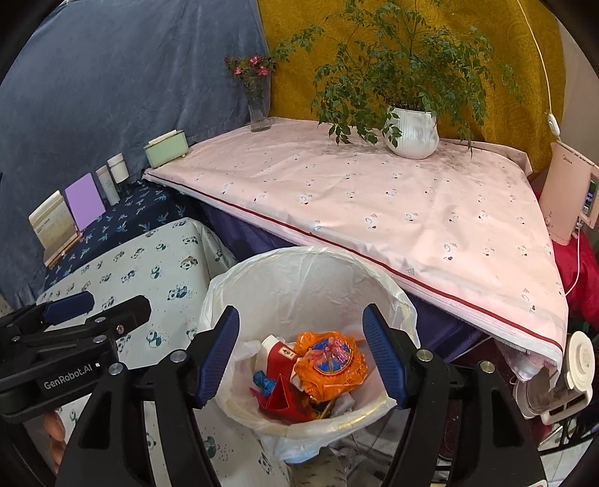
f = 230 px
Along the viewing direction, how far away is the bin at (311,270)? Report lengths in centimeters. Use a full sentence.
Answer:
From the lens, the bin at (311,270) is about 34.8 cm away.
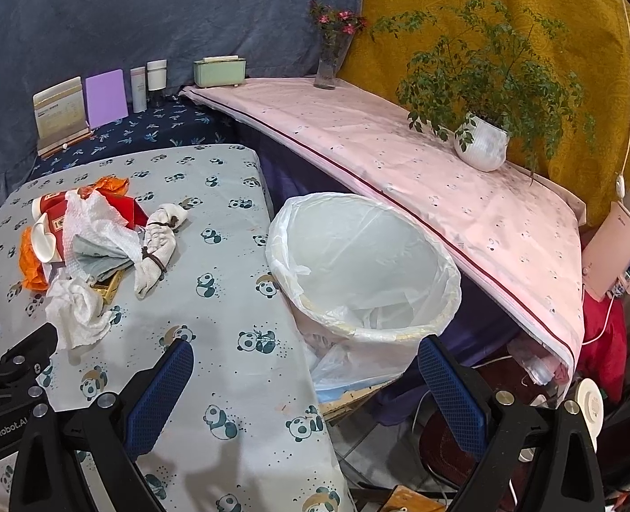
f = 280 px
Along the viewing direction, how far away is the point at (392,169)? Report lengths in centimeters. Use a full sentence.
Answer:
From the lens, the point at (392,169) is about 48.5 cm away.
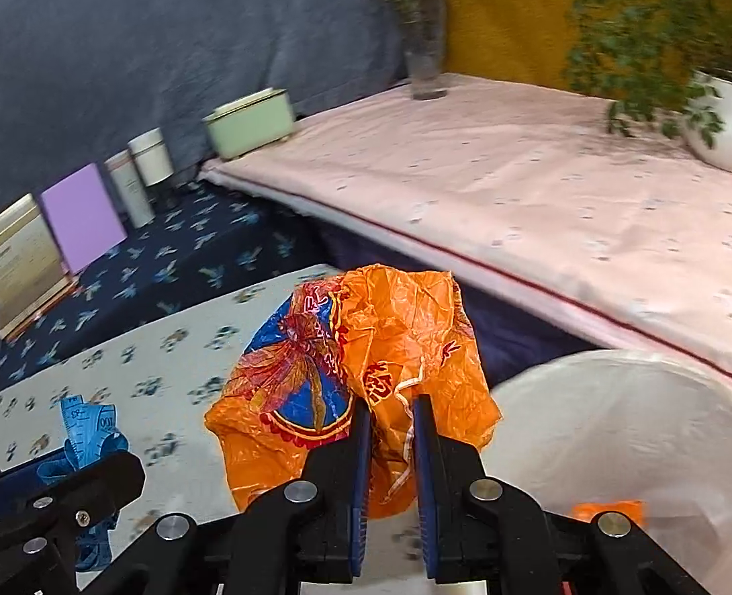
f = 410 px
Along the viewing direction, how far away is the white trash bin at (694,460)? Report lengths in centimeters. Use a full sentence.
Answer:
From the lens, the white trash bin at (694,460) is about 23.9 cm away.
